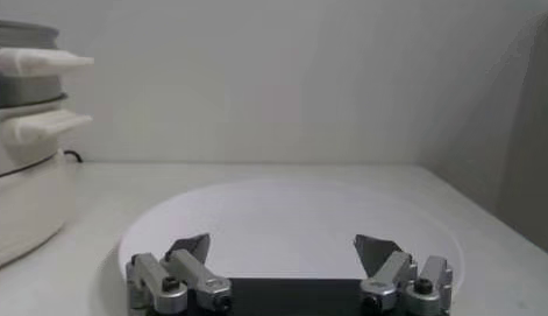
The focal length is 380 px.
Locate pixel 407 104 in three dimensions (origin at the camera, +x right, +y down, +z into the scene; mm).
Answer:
(244, -98, 699)

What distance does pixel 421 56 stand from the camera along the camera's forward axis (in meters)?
0.675

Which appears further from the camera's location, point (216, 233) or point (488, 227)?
point (488, 227)

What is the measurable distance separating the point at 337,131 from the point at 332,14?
20.4 cm

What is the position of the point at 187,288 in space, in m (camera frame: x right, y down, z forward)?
(-0.035, 0.053, 0.154)

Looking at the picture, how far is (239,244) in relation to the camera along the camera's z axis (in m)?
0.404

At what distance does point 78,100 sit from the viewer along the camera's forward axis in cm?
67.5

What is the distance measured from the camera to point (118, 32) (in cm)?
64.5

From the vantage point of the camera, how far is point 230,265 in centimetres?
36.1

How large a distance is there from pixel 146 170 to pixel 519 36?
69.9 cm

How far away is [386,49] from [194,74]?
34.0 centimetres

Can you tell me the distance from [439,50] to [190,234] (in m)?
0.538

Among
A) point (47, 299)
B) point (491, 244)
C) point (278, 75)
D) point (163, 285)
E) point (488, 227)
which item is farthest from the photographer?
point (278, 75)

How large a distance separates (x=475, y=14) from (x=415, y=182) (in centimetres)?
31.2

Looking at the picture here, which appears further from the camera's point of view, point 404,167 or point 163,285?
point 404,167

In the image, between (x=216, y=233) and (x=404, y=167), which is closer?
(x=216, y=233)

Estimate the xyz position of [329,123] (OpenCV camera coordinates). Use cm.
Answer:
(10.2, -6.4, 70.1)

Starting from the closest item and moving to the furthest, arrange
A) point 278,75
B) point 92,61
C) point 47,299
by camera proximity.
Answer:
point 47,299 < point 92,61 < point 278,75

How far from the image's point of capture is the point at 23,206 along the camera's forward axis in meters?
0.355

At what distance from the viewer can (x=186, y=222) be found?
0.428 metres

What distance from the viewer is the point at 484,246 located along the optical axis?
419 mm

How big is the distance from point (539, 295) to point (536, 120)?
501 mm

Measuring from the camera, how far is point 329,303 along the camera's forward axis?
0.498 feet
